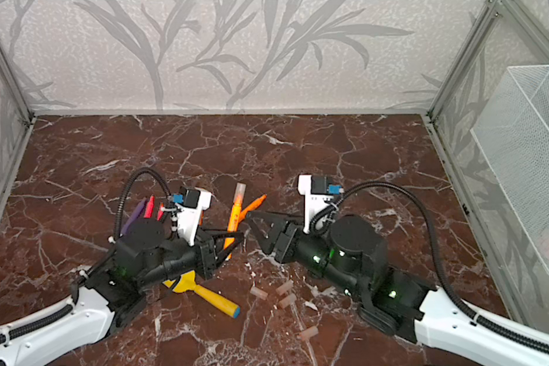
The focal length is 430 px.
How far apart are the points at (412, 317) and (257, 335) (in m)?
0.38
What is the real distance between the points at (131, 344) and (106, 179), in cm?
41.2
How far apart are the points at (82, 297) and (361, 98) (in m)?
0.98
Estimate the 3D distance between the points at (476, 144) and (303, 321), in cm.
52.0
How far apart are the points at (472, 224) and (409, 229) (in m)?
0.17
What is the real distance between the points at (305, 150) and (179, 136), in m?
0.34
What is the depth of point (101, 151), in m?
1.16
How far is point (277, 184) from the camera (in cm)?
108.5
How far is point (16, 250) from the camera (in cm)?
96.7
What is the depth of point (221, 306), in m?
0.86
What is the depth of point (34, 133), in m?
1.20
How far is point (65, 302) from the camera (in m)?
0.56
